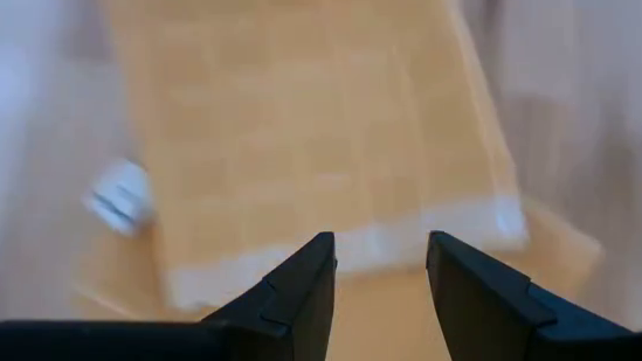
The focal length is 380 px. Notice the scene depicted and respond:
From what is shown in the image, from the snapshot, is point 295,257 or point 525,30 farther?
point 525,30

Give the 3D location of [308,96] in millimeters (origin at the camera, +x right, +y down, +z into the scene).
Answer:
(-8, -54, 245)

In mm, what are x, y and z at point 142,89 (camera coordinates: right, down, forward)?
(-123, -63, 264)

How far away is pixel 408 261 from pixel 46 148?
25.5 centimetres

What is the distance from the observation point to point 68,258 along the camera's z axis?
0.25m

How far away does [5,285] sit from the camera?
254 millimetres

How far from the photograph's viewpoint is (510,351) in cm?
5.9

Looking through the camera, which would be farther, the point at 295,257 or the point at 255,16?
the point at 255,16

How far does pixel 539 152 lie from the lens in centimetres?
21.7

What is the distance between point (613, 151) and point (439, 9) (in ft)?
0.44

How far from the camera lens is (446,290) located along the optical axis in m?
0.09

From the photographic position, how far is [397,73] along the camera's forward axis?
23.8 cm

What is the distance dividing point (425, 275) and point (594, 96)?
146 mm

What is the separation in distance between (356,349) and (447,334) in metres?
0.14

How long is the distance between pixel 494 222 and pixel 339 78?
12.8cm

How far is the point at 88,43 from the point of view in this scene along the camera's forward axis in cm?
27.6

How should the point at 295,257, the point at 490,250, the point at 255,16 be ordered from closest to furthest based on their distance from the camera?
the point at 295,257, the point at 490,250, the point at 255,16

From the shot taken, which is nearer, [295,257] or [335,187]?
[295,257]

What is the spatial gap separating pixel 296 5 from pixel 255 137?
95mm

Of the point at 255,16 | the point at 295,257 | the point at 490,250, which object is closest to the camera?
the point at 295,257

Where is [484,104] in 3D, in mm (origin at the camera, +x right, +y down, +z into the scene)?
(99, -46, 224)

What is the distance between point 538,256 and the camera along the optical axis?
0.21m

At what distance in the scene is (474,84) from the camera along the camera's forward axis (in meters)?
0.23
